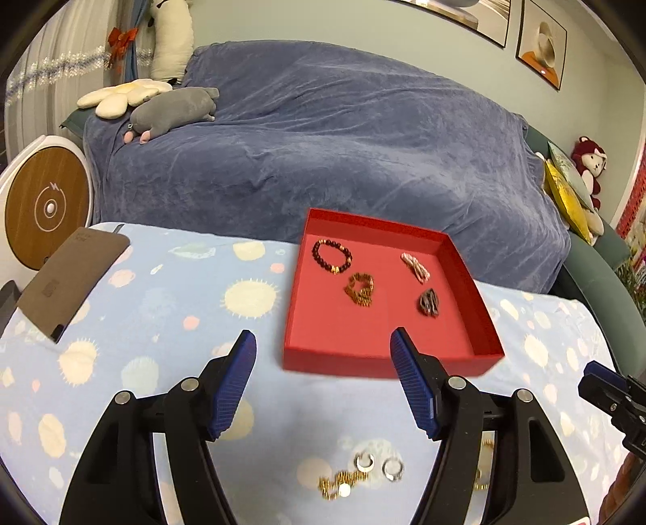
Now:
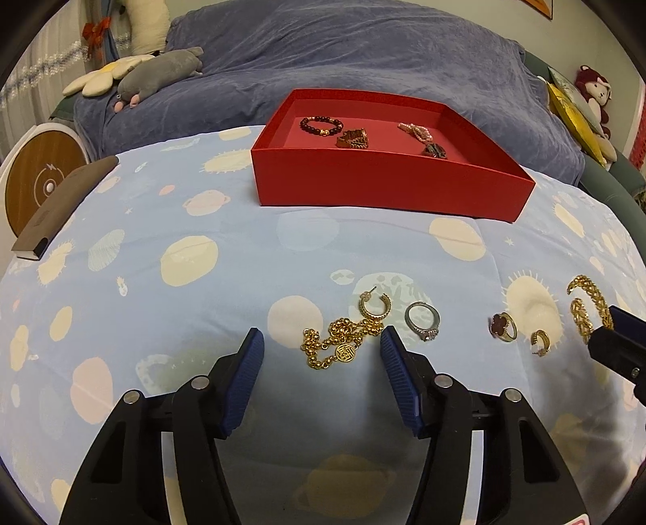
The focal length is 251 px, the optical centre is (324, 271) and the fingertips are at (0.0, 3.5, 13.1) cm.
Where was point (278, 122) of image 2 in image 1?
[298, 270]
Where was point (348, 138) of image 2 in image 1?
[356, 287]
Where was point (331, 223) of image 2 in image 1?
[340, 397]
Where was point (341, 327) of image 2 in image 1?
[342, 475]
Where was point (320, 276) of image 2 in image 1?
[331, 442]
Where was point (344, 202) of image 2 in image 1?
[350, 376]
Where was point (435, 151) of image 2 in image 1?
[429, 303]
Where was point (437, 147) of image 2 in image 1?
[432, 296]
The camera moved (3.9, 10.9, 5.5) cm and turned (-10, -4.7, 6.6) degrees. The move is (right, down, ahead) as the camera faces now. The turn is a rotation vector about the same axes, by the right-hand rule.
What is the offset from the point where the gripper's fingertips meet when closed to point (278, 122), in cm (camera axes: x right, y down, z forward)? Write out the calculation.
In image 1: (298, 270)
Lens distortion: too large to triangulate
Depth ≈ 22.7 cm
Right of the camera ≈ -4.8 cm
Down from the camera ≈ -15.6 cm
From the fingertips = (right, down, depth) − fingertips = (-4.8, -15.6, 22.7) − (0.0, 3.5, 13.1) = (-4.8, -19.1, 9.6) cm
If I closed now, would that point be between the fingertips? no
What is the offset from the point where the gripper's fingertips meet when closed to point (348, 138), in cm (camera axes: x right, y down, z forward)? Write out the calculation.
In image 1: (356, 287)
Lens distortion: too large to triangulate
Depth ≈ 25.6 cm
Right of the camera ≈ 2.7 cm
Down from the camera ≈ -15.1 cm
From the fingertips = (right, down, depth) − fingertips = (2.7, -15.1, 25.6) − (0.0, 3.5, 13.1) = (2.7, -18.6, 12.5) cm
If I closed now, would that point be between the fingertips? no
